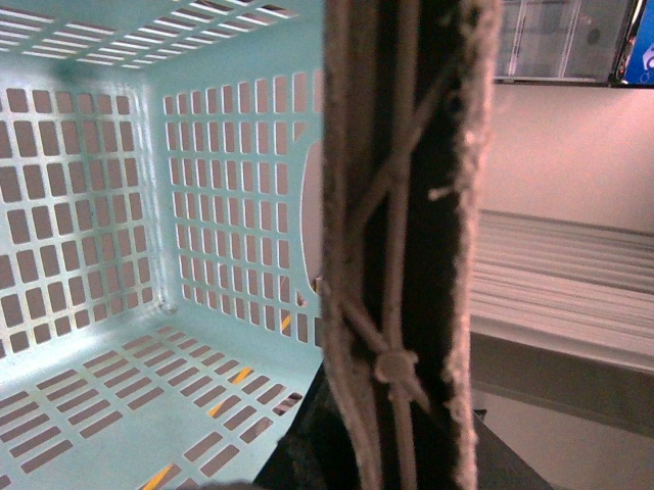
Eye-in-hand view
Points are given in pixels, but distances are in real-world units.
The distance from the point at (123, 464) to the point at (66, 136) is 8.1 in.
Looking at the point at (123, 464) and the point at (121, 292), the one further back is the point at (121, 292).
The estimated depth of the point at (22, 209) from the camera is 10.0 in.
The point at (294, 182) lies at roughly 10.2 in from the camera.
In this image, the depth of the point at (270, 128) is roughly 10.2 in.
